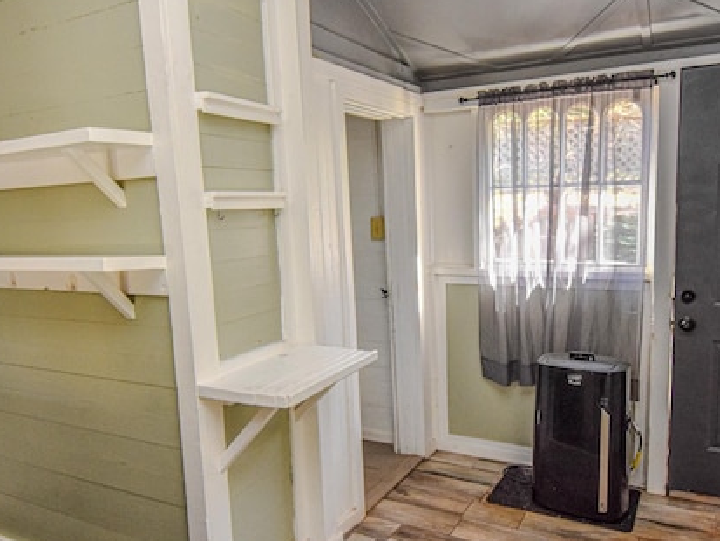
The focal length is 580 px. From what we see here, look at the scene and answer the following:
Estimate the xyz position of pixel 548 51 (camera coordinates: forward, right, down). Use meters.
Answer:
(2.64, 0.86, -0.99)

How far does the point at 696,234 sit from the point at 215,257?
2033 mm

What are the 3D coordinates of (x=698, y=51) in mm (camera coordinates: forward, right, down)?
(2453, 1449, -934)

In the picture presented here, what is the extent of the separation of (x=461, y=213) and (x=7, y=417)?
7.27 feet

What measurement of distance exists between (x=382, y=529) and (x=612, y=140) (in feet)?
6.56

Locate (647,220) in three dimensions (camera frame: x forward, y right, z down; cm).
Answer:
(255, 129, -22)

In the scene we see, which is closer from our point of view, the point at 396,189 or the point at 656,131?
the point at 656,131

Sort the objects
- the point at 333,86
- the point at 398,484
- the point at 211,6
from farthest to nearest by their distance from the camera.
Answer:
the point at 398,484 > the point at 333,86 > the point at 211,6

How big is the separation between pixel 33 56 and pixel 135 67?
1.51 ft

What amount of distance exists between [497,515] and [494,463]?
1.77ft

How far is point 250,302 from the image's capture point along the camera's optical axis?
1932mm

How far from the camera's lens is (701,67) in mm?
2413

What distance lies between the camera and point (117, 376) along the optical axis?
194 centimetres

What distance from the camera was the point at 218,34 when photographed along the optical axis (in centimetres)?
180

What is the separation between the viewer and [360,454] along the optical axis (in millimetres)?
2619

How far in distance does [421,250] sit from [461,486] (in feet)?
4.01

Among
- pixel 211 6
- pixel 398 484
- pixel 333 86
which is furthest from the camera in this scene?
pixel 398 484

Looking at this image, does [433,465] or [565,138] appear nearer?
[565,138]

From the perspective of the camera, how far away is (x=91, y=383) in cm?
201

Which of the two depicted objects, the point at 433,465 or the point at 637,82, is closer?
the point at 637,82

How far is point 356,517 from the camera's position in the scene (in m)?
2.57

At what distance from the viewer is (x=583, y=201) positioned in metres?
2.64

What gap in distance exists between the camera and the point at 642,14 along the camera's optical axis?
88.9 inches
